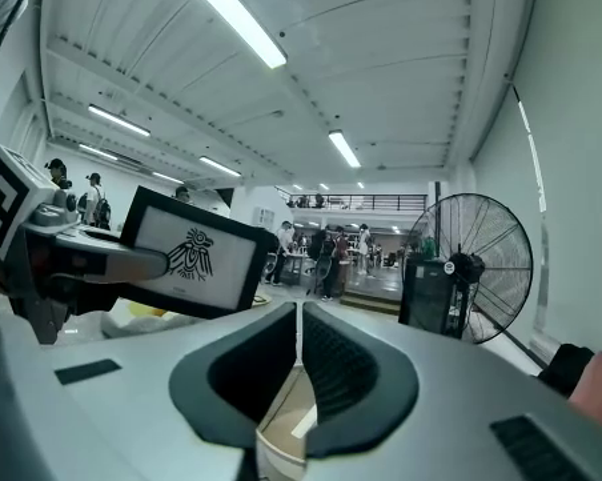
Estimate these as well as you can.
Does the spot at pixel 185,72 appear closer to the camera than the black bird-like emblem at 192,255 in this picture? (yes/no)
No
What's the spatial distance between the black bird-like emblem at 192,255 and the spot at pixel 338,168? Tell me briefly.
4.65 m
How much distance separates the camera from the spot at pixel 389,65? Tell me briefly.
I'd say 1.44 m.
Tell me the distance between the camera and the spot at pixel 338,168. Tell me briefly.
4.43 m from the camera.
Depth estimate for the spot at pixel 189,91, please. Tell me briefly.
It's 2.11 m away.
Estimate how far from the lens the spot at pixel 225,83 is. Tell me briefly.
Maybe 1.96 m.
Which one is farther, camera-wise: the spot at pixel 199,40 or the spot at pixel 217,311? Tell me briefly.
The spot at pixel 199,40 is deeper.
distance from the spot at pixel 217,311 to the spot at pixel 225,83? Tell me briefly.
approx 2.79 m
